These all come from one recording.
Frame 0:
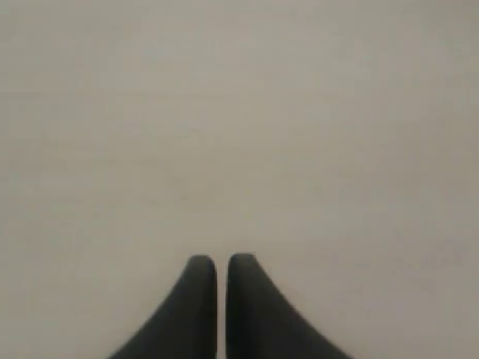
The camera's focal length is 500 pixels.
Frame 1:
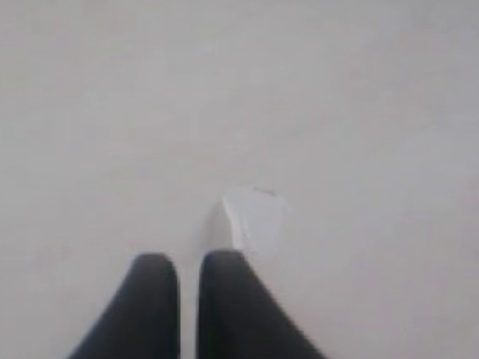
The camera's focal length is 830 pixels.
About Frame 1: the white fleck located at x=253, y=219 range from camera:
0.25 m.
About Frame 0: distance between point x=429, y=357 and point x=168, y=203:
0.18 m.
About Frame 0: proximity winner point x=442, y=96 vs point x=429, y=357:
Point x=429, y=357.
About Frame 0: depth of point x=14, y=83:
0.36 m.
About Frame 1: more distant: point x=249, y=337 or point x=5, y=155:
Point x=5, y=155.
